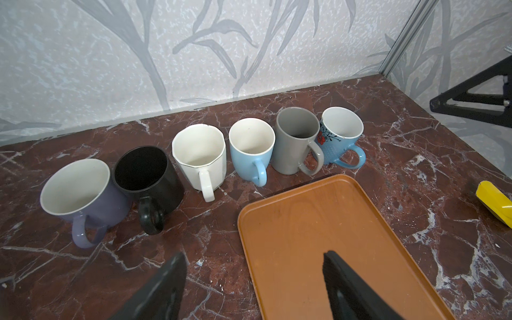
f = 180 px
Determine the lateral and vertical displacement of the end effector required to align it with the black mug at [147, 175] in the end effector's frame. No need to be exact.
202 millimetres to the left / 90 millimetres down
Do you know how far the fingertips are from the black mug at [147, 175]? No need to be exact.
322 millimetres
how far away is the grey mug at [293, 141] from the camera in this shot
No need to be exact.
314 millimetres
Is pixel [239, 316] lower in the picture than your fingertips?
Yes
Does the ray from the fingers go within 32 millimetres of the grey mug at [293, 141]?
No
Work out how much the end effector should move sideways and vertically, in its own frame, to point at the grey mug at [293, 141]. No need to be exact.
71 millimetres to the right / 27 millimetres down
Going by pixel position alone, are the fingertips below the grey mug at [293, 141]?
Yes
